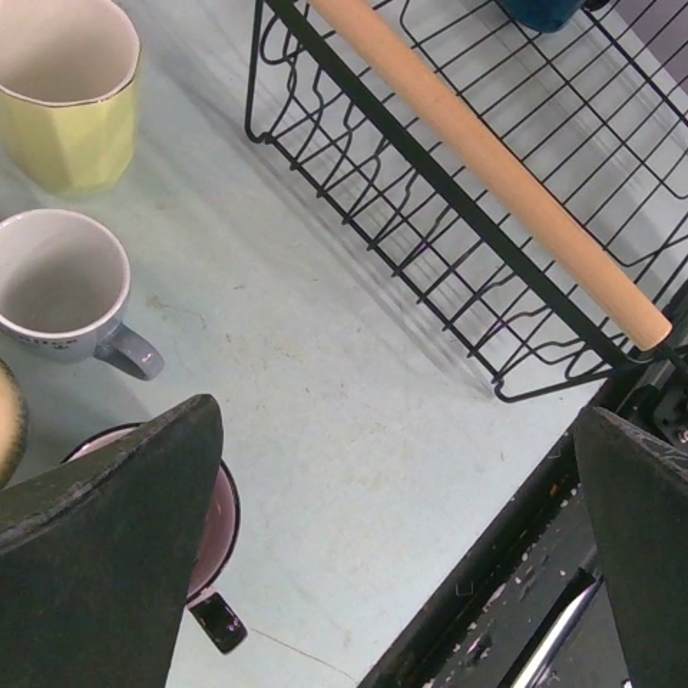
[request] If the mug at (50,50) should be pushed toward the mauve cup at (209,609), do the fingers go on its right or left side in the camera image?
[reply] left
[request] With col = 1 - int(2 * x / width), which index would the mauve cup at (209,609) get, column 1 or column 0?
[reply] column 1
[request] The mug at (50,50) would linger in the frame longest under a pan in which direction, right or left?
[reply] left
